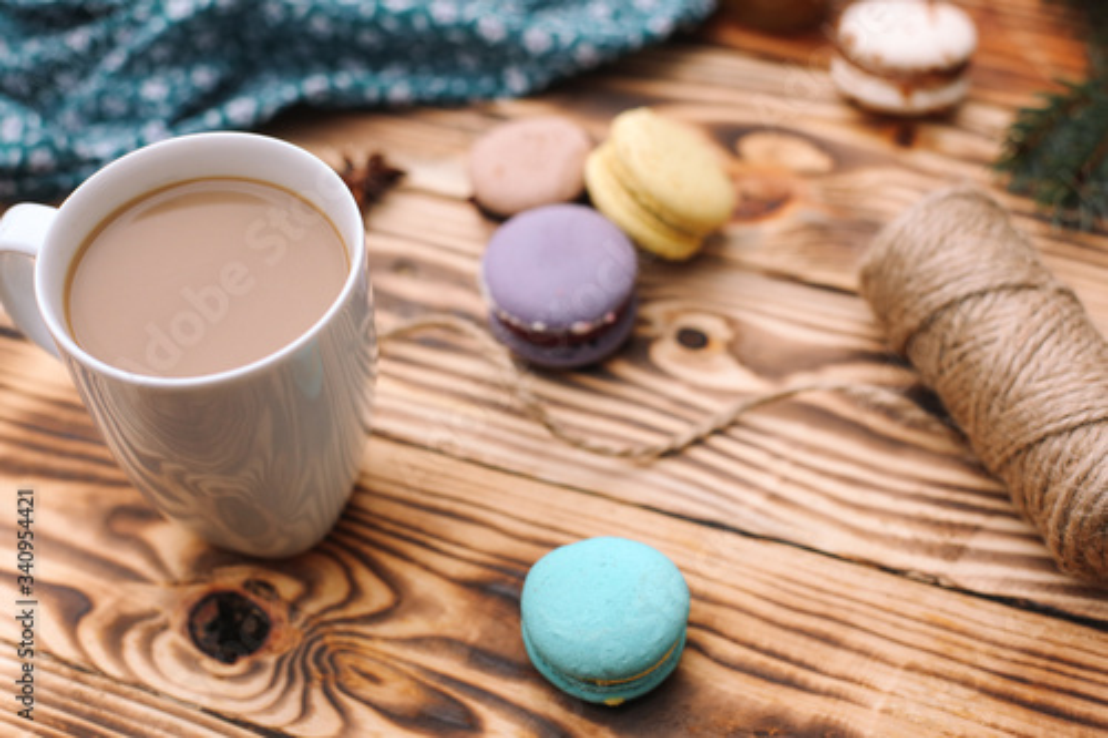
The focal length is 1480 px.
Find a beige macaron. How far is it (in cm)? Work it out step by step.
Position in the image: (528, 165)
Edge pixels: (470, 182), (590, 142)
Size in the image = sqrt((590 - 470)^2 + (182 - 142)^2) = 126 px
Real size ≈ 4.0 cm
Distance from the camera = focal length * real size / size in the image = 1480 * 4.0 / 126 = 47.0 cm
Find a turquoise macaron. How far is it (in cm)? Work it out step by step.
Position in the image: (606, 619)
Edge pixels: (521, 617), (688, 621)
Size in the image = sqrt((688 - 521)^2 + (621 - 617)^2) = 167 px
Real size ≈ 4.2 cm
Distance from the camera = focal length * real size / size in the image = 1480 * 4.2 / 167 = 37.2 cm
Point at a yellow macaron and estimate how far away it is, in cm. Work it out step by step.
Position in the image: (659, 182)
Edge pixels: (610, 131), (712, 231)
Size in the image = sqrt((712 - 610)^2 + (231 - 131)^2) = 143 px
Real size ≈ 4.4 cm
Distance from the camera = focal length * real size / size in the image = 1480 * 4.4 / 143 = 45.5 cm
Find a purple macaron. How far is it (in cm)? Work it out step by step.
Position in the image: (559, 287)
Edge pixels: (537, 209), (583, 364)
Size in the image = sqrt((583 - 537)^2 + (364 - 209)^2) = 162 px
Real size ≈ 4.8 cm
Distance from the camera = focal length * real size / size in the image = 1480 * 4.8 / 162 = 43.9 cm
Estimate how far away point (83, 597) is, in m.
0.40
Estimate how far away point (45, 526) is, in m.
0.41
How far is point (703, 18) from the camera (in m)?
0.52
